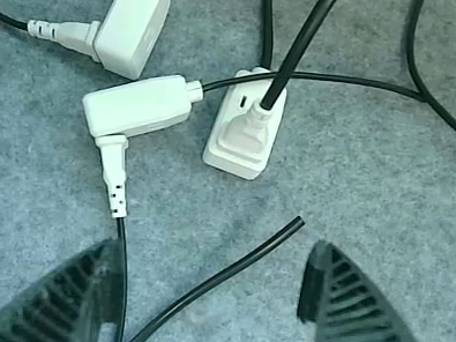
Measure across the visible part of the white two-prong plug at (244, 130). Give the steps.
Physical size ≈ 4.9 cm
Edge pixels: (230, 172), (262, 81)
Size in pixels = √((262 − 230)² + (172 − 81)²) = 96 px
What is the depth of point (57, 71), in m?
0.28
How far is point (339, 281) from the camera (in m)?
0.11
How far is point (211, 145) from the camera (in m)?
0.26
